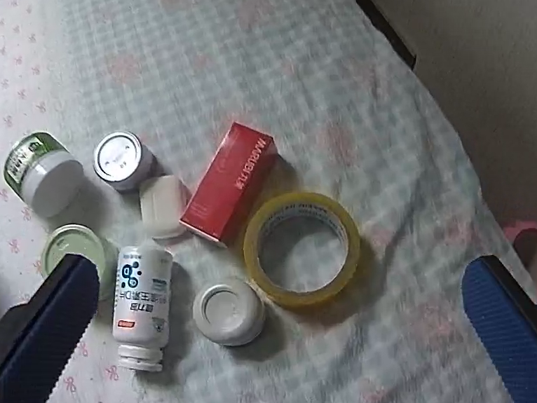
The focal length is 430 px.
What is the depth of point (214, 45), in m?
0.476
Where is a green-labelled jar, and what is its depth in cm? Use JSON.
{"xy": [41, 174], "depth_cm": 34.6}
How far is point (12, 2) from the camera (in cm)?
52.9
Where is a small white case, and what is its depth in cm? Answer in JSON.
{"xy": [163, 206], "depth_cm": 38.0}
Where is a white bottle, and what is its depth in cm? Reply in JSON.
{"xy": [139, 302], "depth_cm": 31.5}
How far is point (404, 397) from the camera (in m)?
0.301
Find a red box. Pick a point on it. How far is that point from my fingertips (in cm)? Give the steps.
Where the fingertips would meet: at (281, 256), depth ≈ 12.9 cm
Red box: at (228, 181), depth ≈ 36.4 cm
Ahead = object depth − fingertip depth = 36.4 − 12.9 = 23.5 cm
Right of the fingertips ≈ -4.3 cm
Down from the fingertips ≈ 0.1 cm
Distance = √(ahead² + right² + down²) = √(23.5² + (-4.3)² + 0.1²) = 23.9 cm
